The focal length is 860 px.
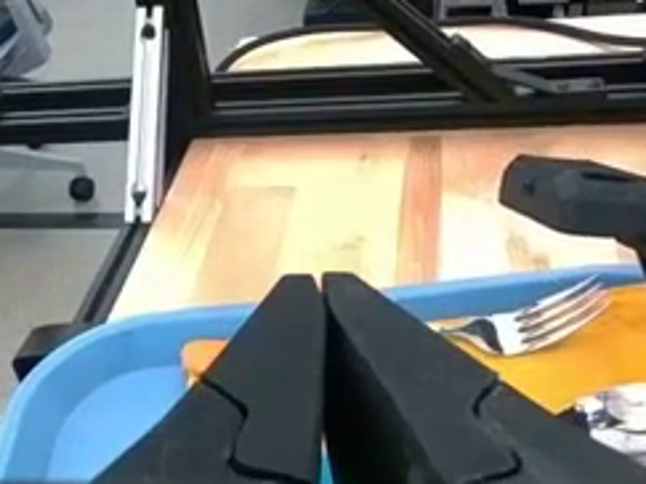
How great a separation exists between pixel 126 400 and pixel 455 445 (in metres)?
0.39

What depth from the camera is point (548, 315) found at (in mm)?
430

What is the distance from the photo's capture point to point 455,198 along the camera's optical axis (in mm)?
550

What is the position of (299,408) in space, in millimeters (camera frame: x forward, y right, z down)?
(70, -2, 13)

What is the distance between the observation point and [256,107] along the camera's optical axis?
64.5cm

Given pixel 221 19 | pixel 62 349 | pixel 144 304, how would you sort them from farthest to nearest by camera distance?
pixel 221 19
pixel 144 304
pixel 62 349

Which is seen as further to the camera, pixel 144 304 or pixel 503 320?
pixel 144 304

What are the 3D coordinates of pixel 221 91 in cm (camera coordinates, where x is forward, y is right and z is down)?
(66.1, -8.0, -11.8)

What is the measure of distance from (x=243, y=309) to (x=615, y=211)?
202 millimetres

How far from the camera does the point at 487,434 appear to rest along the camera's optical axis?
0.221 ft

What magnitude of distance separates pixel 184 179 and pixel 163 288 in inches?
4.73

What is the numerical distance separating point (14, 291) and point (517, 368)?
5.425 feet

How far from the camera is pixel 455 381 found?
0.08 m

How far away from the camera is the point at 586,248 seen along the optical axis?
0.50m

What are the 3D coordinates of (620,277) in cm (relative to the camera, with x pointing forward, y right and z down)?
(44.0, 14.4, 1.6)

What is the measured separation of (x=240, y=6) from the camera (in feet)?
9.46

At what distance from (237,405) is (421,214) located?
1.561ft

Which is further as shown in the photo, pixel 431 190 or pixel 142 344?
pixel 431 190

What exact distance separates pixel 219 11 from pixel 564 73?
7.839 ft

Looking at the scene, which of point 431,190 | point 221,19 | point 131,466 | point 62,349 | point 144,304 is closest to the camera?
point 131,466

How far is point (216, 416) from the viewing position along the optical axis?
0.224 feet

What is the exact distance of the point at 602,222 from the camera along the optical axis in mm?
317
